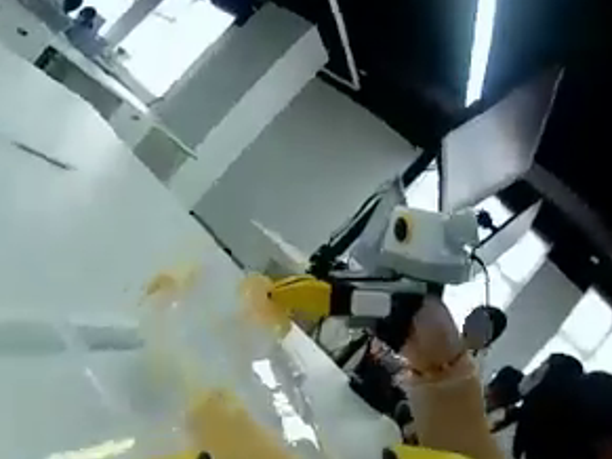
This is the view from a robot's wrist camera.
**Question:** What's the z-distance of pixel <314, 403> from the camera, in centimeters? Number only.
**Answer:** 48.6

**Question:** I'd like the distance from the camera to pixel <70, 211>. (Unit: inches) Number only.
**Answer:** 15.3

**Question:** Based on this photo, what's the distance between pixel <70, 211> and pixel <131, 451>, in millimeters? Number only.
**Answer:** 276

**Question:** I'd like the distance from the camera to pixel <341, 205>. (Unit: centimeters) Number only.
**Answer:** 502.3

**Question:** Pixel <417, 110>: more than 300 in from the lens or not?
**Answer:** Nope.

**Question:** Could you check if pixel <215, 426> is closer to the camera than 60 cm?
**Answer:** Yep.

